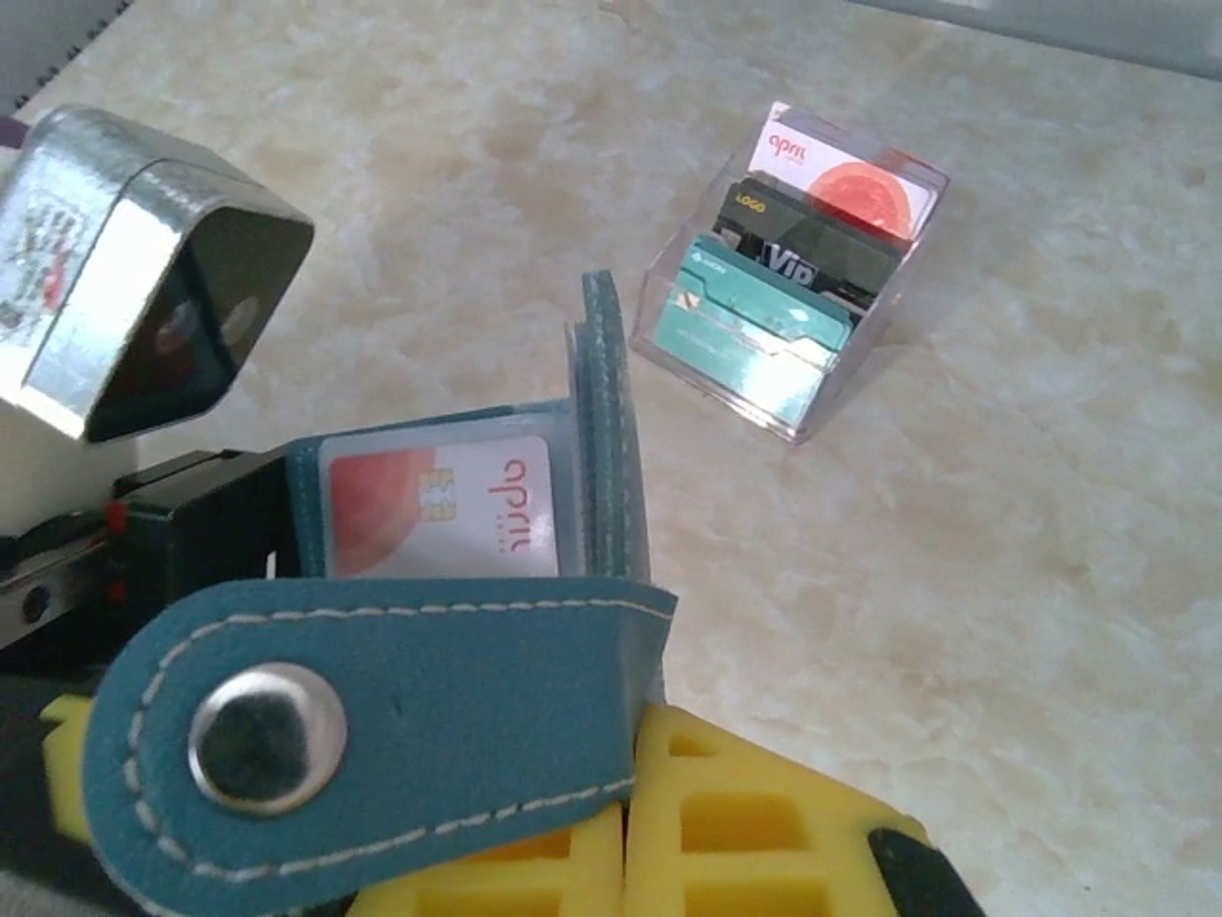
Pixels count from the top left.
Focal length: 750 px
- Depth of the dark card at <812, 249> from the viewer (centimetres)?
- About 35.5 cm from the camera.
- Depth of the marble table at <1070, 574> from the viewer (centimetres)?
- About 33.4 cm from the camera.
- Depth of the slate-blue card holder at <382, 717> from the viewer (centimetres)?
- About 5.5 cm from the camera.
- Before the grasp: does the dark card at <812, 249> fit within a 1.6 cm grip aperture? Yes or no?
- No.
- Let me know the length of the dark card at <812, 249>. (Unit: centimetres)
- Probably 8.6 cm.
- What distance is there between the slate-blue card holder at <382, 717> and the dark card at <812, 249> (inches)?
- Close to 13.5 in.
